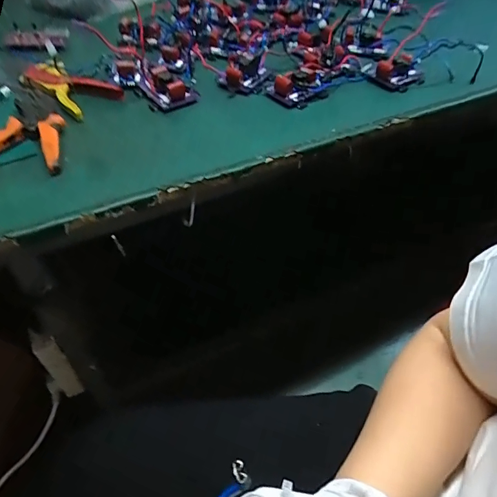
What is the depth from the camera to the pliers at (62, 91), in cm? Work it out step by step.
Opposite edges: (24, 71), (119, 99)
True span parallel to the image plane ~ 16.2 cm
Apparent span = sqrt((119 - 24)**2 + (99 - 71)**2) = 99 px
Focal length ~ 400 px
Distance = focal length * true span / apparent span = 400 * 16.2 / 99 = 65.5 cm
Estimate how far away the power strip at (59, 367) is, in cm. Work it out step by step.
Opposite edges: (31, 329), (76, 395)
True span parallel to the image plane ~ 13.4 cm
Apparent span = sqrt((76 - 31)**2 + (395 - 329)**2) = 80 px
Distance = focal length * true span / apparent span = 400 * 13.4 / 80 = 67.0 cm
